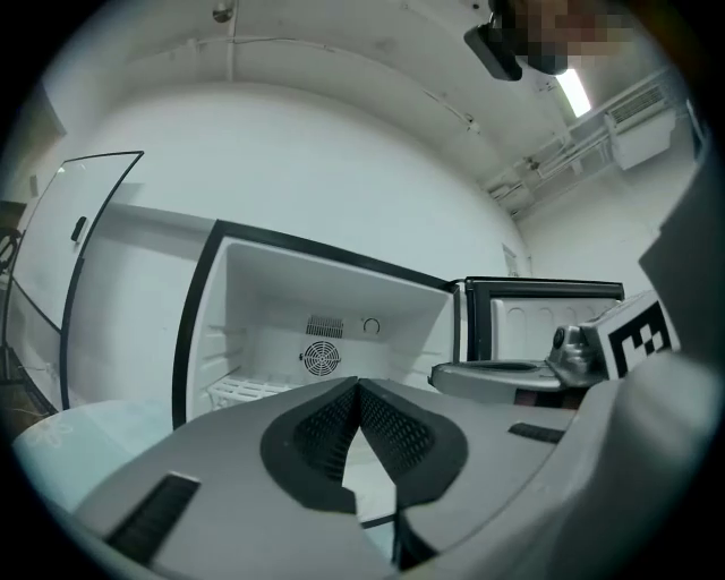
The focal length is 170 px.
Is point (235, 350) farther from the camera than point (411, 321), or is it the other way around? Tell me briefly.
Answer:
Between point (411, 321) and point (235, 350), the one that lies farther from the camera is point (411, 321).
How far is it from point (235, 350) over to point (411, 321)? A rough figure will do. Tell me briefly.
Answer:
The distance separating point (235, 350) and point (411, 321) is roughly 359 mm.
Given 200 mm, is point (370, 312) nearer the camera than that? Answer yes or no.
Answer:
No.
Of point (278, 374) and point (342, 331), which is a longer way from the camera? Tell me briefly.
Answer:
Comparing point (278, 374) with point (342, 331), the object at greater depth is point (342, 331).
